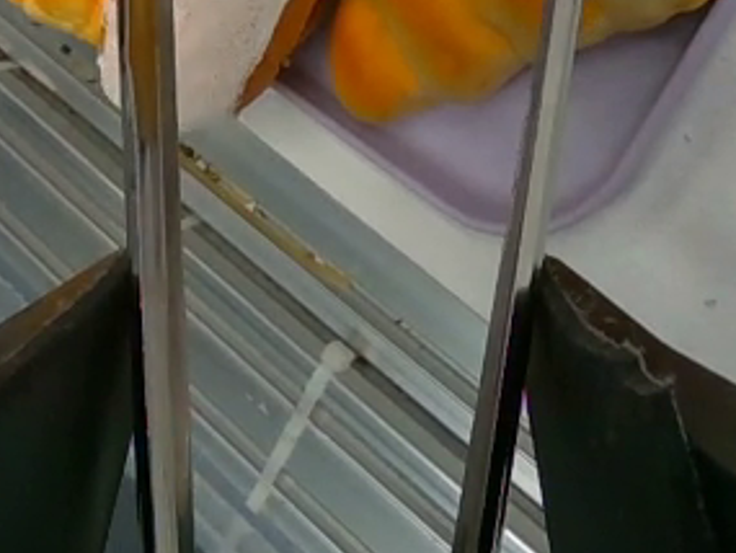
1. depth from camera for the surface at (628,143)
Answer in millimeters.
It's roughly 232 mm from the lens.
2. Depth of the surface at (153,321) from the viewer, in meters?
About 0.143 m from the camera.
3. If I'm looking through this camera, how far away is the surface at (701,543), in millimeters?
The surface at (701,543) sits about 72 mm away.
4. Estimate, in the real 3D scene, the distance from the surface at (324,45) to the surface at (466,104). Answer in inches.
That's roughly 1.7 in.
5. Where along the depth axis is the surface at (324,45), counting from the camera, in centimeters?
26.5 cm, roughly.
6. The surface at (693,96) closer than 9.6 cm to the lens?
No.
